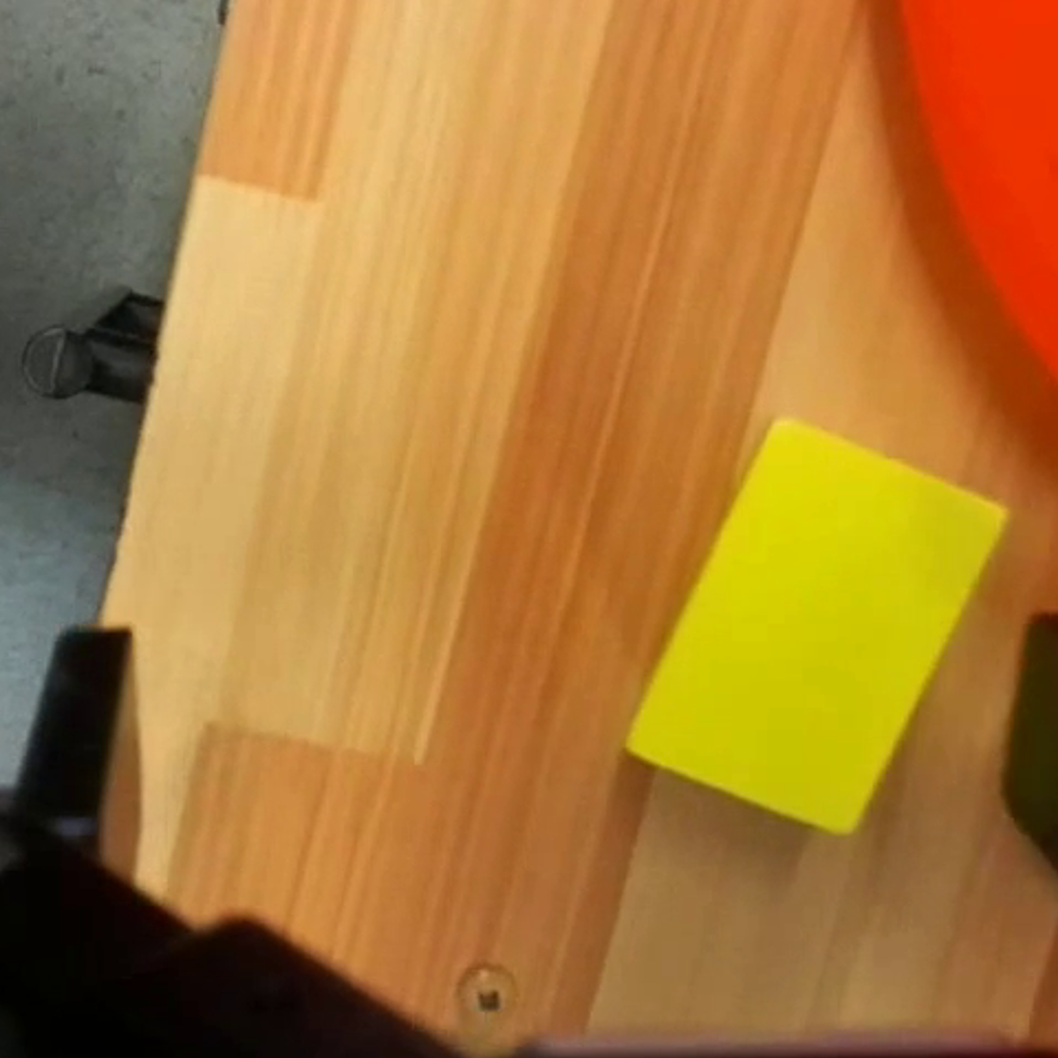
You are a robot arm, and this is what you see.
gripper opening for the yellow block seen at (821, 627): 2.8 centimetres.
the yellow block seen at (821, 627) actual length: 4.1 centimetres.
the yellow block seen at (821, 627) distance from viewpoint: 17.5 centimetres.
